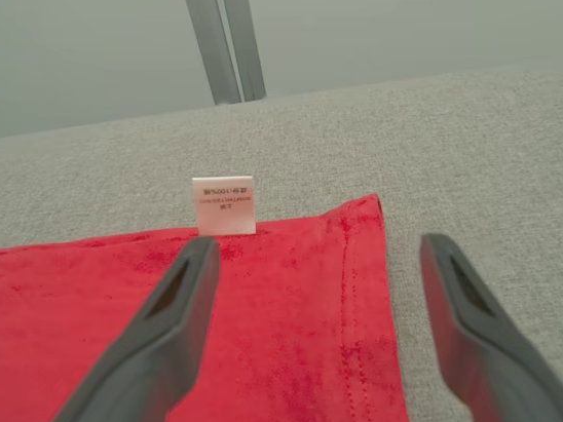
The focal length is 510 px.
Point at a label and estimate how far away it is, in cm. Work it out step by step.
Position in the image: (221, 194)
Opposite edges: (195, 207), (253, 204)
Size in pixels = sqrt((253 - 195)^2 + (207 - 204)^2) = 58 px
Physical size: about 2.6 cm
Distance from the camera = focal length * physical size / size in pixels = 510 * 2.6 / 58 = 22.9 cm
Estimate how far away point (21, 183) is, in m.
0.33
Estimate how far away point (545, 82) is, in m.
0.36
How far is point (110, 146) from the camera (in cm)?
36.1
